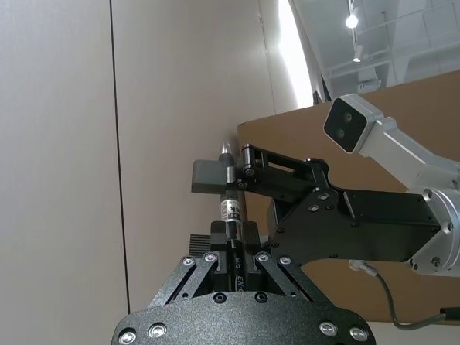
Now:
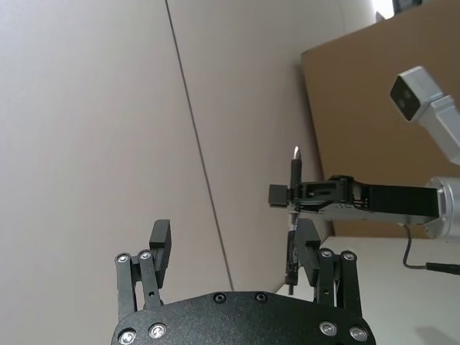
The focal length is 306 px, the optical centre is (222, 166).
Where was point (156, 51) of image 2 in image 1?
[91, 77]
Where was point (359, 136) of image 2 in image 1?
hidden
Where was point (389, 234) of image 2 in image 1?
hidden
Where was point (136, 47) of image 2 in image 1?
[69, 66]
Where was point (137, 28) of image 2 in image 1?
[75, 49]
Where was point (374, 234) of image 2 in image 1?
hidden
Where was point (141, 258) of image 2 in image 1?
on the gripper
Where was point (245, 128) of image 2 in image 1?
[175, 181]
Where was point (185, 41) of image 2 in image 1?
[125, 78]
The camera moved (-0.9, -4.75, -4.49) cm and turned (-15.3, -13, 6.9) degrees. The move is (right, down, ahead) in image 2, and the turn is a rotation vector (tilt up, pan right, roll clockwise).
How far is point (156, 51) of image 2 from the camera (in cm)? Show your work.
Match in image 1: (91, 77)
Lens distortion: small
With the camera's turn undone = (91, 77) rotated by (15.3, 13, -6.9) degrees = (143, 3)
Shift in y = 3 - 51 = -48 px
Pixels from centre = 3 - 166 = -163 px
Depth = (focal length * move down - pixels from centre * move ahead) / shift = (306 * (-4.75) - (-163) * (-4.49)) / (-48) = (-1453.5 - 731.87) / (-48) = -2185.37 / (-48) = 45.5 cm
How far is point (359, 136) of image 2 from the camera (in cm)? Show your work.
Match in image 1: hidden, so can't triangulate
Estimated depth ~ 74.4 cm
